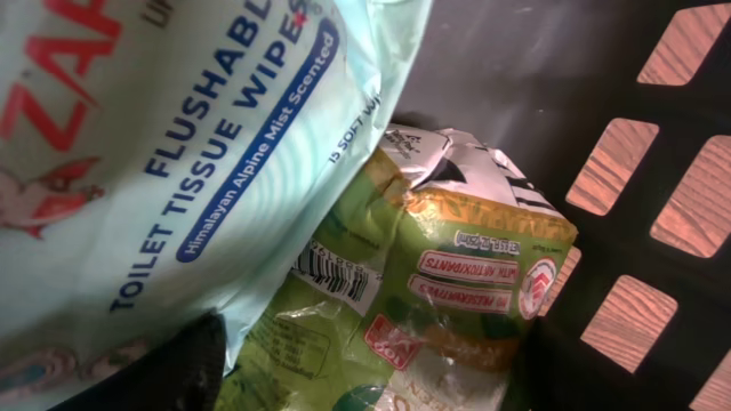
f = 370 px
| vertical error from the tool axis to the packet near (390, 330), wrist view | up by 0.015m |
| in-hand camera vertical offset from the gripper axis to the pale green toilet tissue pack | up by 0.059m |
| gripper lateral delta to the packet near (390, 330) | right by 0.006m |
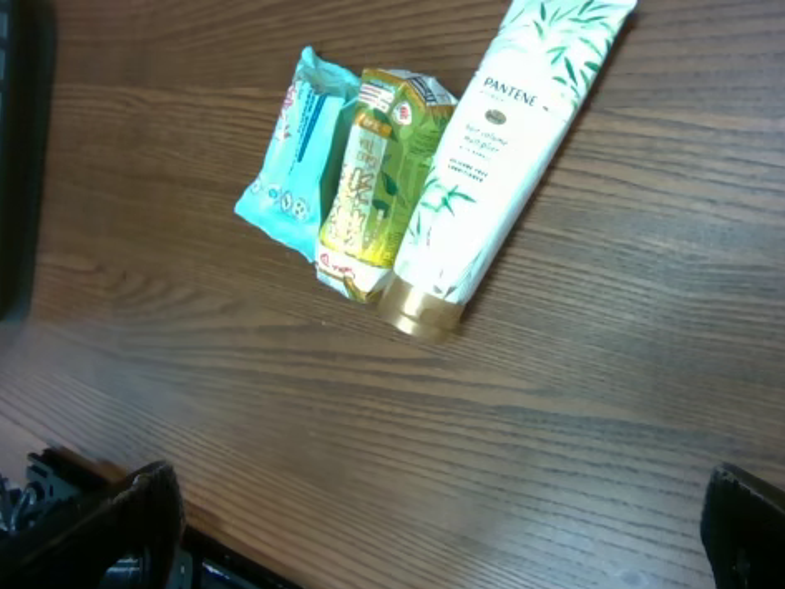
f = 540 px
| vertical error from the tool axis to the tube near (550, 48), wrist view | up by 0.072m |
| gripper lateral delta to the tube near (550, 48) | right by 0.057m |
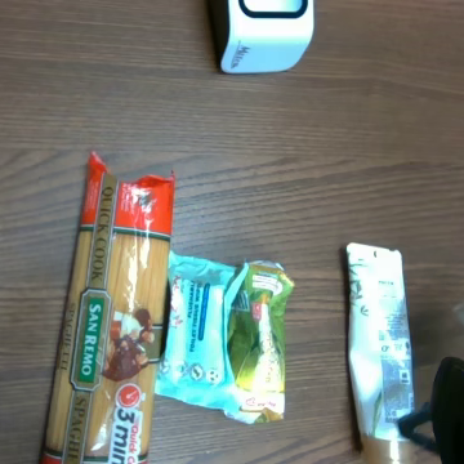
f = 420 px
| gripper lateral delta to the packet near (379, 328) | right by 0.175m |
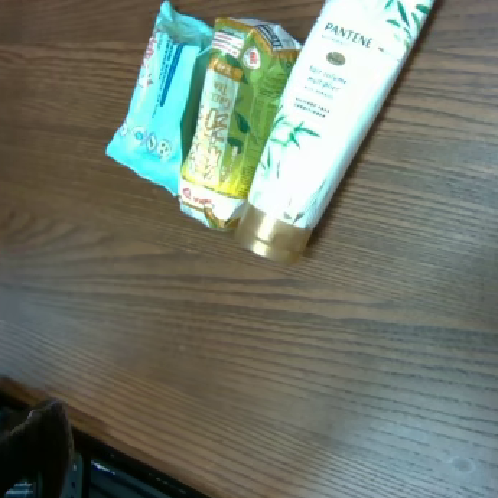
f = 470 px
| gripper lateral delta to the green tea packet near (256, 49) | left by 0.026m |
